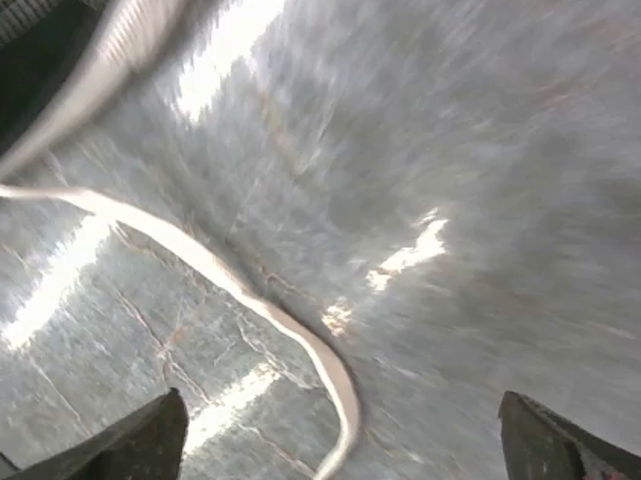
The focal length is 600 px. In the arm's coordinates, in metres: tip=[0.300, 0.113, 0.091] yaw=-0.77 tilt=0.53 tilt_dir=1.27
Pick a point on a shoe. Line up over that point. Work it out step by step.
Shoe: at (40, 41)
Going straight down, the gripper lands at: (391, 314)
Error right in the image ≈ -0.100 m
Error up in the image ≈ 0.087 m
Image right, in the arm's axes = (cos(yaw), sin(yaw)) = (cos(-0.77), sin(-0.77)) = (0.718, -0.696)
Image up, in the arm's axes = (-sin(yaw), cos(yaw)) = (0.696, 0.718)
Move = error right × image right + error up × image up = -0.100 × (0.718, -0.696) + 0.087 × (0.696, 0.718) = (-0.011, 0.132) m
Goal = tip + move = (0.300, 0.113) + (-0.011, 0.132) = (0.289, 0.245) m
Length of the move = √((-0.011)² + 0.132²) = 0.132 m
Already lined up (within 0.02 m)? 0.132 ≥ 0.02, so no
